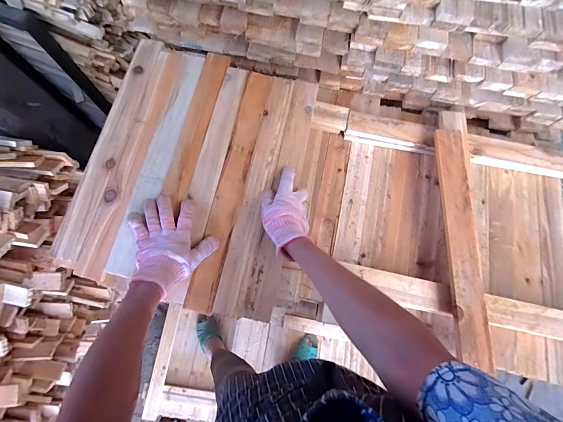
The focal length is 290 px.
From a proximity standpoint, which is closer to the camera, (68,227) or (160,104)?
(68,227)

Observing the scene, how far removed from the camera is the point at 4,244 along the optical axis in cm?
72.3

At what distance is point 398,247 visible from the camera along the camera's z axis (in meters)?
0.625

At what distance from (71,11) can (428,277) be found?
1363mm

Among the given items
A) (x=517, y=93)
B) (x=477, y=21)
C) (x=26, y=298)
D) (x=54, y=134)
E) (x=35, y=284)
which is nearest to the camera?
(x=477, y=21)

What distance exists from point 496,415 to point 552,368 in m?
0.491

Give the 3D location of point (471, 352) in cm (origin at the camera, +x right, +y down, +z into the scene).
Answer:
(31.9, 23.8, 52.0)

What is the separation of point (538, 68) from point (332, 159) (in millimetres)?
393

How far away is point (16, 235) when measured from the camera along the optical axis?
72.8 centimetres

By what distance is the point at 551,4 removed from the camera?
41.1 cm

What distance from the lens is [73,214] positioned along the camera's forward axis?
532 mm

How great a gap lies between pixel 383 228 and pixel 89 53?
1.310 meters

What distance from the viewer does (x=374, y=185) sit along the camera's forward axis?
2.149 feet

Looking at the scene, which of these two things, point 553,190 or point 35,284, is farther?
point 35,284

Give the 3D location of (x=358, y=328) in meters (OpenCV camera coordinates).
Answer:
(0.096, 0.148, 0.382)

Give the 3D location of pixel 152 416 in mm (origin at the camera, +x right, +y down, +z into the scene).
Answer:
(-499, 786, 1137)

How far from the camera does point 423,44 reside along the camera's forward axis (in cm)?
51.4

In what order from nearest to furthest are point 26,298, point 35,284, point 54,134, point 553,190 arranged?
1. point 553,190
2. point 26,298
3. point 35,284
4. point 54,134

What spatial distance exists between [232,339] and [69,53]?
1.350 meters

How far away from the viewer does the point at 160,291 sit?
0.435 meters

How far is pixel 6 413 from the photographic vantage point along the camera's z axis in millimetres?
847

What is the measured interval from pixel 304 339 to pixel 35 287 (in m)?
0.974

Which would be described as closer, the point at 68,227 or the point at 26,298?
the point at 68,227
